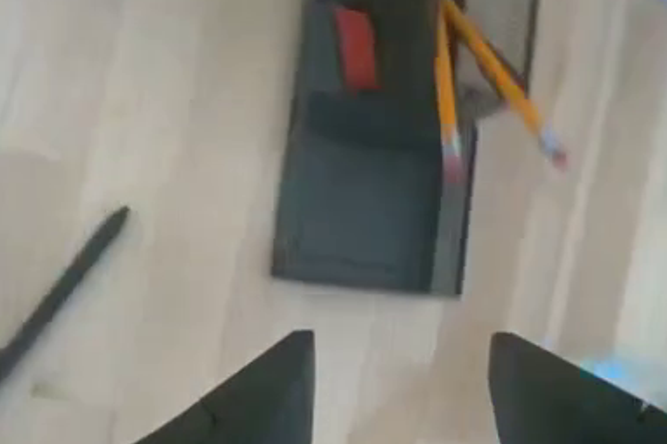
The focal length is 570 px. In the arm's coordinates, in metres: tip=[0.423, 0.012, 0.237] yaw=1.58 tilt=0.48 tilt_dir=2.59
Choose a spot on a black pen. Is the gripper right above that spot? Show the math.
Black pen: at (2, 359)
Spot straight below the gripper: (266, 320)
Offset right in the picture ≈ -0.143 m
Offset up in the picture ≈ -0.021 m
Picture right, in the arm's axes = (cos(yaw), sin(yaw)) = (cos(1.58), sin(1.58)) = (-0.009, 1.000)
Picture up, in the arm's axes = (-sin(yaw), cos(yaw)) = (-1.000, -0.009)
Move = offset right × picture right + offset up × picture up = -0.143 × (-0.009, 1.000) + (-0.021) × (-1.000, -0.009) = (0.022, -0.143) m
Goal = tip + move = (0.423, 0.012) + (0.022, -0.143) = (0.445, -0.131) m
Distance to move = √(0.022² + (-0.143)²) = 0.145 m
Lined up (within 0.02 m)? 0.145 ≥ 0.02, so no
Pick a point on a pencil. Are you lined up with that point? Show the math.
Pencil: at (464, 21)
Spot straight below the gripper: (266, 320)
Offset right in the picture ≈ 0.123 m
Offset up in the picture ≈ 0.190 m
Picture right, in the arm's axes = (cos(yaw), sin(yaw)) = (cos(1.58), sin(1.58)) = (-0.009, 1.000)
Picture up, in the arm's axes = (-sin(yaw), cos(yaw)) = (-1.000, -0.009)
Move = offset right × picture right + offset up × picture up = 0.123 × (-0.009, 1.000) + 0.190 × (-1.000, -0.009) = (-0.191, 0.121) m
Goal = tip + move = (0.423, 0.012) + (-0.191, 0.121) = (0.232, 0.133) m
Distance to move = √((-0.191)² + 0.121²) = 0.226 m
Lined up (within 0.02 m)? 0.226 ≥ 0.02, so no
